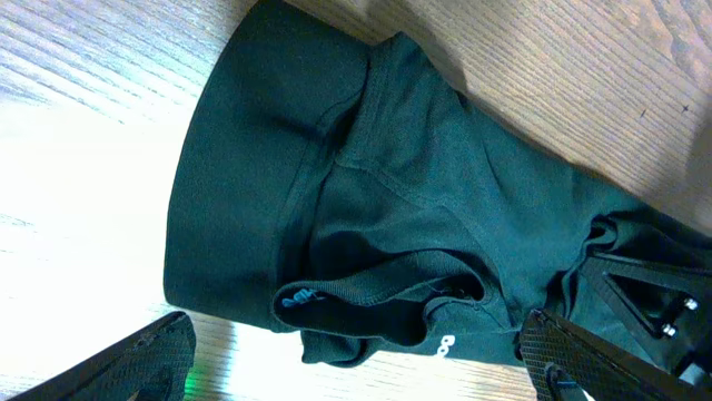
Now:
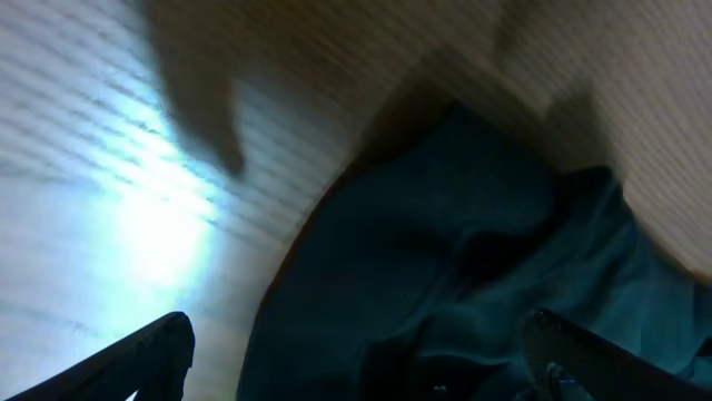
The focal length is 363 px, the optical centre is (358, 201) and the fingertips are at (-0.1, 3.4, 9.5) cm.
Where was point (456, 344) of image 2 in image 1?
[344, 218]
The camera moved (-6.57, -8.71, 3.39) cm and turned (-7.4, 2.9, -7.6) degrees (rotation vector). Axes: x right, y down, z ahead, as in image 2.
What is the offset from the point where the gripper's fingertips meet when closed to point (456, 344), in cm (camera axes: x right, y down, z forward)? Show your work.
Same point in image 1: (344, 218)
Lens distortion: small
With the camera's turn undone = (344, 218) rotated by (7.4, -2.9, 7.6) degrees = (326, 168)
Shift in y = 168 - 344 = -176 px
Pixels from centre = 168 - 201 = -33 px
Depth = (focal length × move down - pixels from centre × move ahead) / shift = (363 × (-8.71) - (-33) × 3.39) / (-176) = (-3161.73 - (-111.87)) / (-176) = -3049.86 / (-176) = 17.3 cm
Right of the camera = (x - centre x) × depth / focal length = (456 - 358) × 17.3 / 363 = 4.7 cm
Down from the camera = (y - centre y) × depth / focal length = (344 - 201) × 17.3 / 363 = 6.8 cm
From the fingertips = (right, down, depth) - fingertips = (4.7, 6.8, 17.3) - (-0.1, 3.4, 9.5) = (4.8, 3.4, 7.8) cm
Between the fingers? no
